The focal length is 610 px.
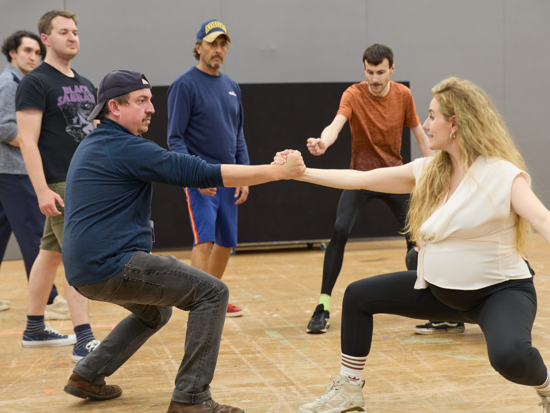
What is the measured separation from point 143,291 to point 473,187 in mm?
1345

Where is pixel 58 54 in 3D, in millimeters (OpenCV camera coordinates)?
(-1223, -854, 3475)

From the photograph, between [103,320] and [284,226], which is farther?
[284,226]

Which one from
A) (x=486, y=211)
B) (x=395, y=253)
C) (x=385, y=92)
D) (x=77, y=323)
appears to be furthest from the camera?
(x=395, y=253)

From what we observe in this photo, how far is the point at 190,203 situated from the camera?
13.0ft

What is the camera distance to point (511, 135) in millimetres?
7829

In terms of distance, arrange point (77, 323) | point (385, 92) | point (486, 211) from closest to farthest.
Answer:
1. point (486, 211)
2. point (77, 323)
3. point (385, 92)

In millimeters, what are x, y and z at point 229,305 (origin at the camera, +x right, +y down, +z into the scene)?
(-323, 697, 4319)

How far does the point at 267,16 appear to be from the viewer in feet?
23.8

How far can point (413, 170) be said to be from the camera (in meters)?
2.60

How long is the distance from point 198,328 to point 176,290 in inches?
7.0

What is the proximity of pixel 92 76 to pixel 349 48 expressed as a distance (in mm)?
3046

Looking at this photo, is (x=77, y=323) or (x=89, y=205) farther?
(x=77, y=323)

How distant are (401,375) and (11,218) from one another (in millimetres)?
2912

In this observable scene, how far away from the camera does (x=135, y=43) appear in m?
7.10

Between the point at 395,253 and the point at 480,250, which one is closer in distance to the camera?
the point at 480,250

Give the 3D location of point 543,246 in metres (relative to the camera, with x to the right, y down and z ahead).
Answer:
(2.97, 0.44, 6.66)

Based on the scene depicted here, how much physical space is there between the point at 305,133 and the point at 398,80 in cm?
150

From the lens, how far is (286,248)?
7.23 meters

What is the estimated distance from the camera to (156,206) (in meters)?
6.89

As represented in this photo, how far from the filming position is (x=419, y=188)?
2.49 meters

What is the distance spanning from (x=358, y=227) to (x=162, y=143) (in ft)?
8.03

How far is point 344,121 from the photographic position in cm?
391
